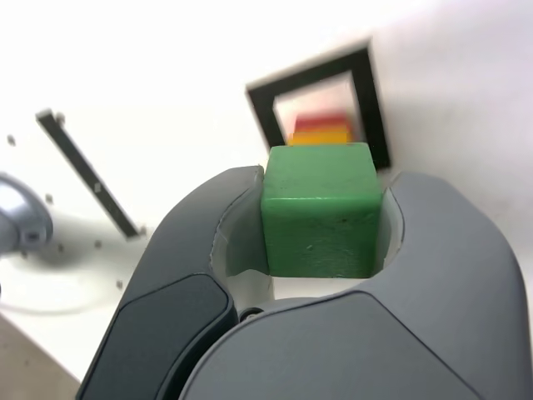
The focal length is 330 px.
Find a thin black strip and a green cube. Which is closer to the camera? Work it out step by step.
Thin black strip: at (52, 128), depth: about 29.6 cm
Green cube: at (321, 202), depth: about 10.4 cm
Compare the depths: 10.4 < 29.6
Closer to the camera: green cube
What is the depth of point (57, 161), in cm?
31.5
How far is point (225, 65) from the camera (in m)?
0.249
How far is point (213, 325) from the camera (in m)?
0.064
